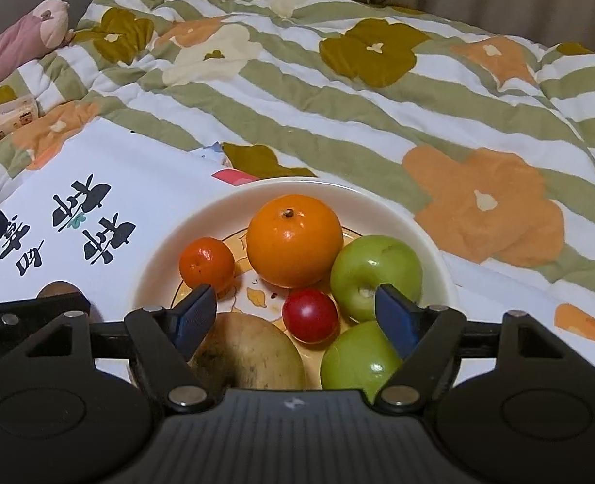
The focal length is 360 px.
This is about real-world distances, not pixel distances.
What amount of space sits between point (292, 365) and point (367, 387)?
0.122 ft

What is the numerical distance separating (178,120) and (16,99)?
0.568 metres

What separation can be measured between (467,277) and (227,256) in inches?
7.00

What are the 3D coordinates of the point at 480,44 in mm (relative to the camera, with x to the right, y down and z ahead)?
(483, -500, 751)

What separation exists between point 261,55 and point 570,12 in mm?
953

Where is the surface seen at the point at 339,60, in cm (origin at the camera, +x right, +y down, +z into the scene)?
(9.8, -41.3, 75.3)

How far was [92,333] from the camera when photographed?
81mm

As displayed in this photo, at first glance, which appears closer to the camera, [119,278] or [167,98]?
[119,278]

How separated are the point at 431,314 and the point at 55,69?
1129 mm

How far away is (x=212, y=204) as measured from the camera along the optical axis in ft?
0.835

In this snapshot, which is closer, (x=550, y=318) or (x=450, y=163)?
(x=550, y=318)

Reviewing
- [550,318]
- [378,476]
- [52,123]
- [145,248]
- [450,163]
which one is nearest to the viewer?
[378,476]

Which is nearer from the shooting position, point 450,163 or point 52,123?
point 450,163

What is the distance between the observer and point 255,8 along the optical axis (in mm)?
1036

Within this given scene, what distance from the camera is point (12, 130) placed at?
0.688 m

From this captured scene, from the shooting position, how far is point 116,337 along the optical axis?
0.084 metres

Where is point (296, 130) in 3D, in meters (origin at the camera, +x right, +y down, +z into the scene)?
(-0.002, -0.206, 0.649)

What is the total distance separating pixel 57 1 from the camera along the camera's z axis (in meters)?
0.753

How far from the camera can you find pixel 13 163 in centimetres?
65.8

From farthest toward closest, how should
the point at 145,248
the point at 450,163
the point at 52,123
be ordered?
1. the point at 52,123
2. the point at 450,163
3. the point at 145,248

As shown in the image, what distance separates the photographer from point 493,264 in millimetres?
449

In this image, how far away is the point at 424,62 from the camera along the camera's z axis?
64.7cm

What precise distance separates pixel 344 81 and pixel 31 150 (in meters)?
0.760
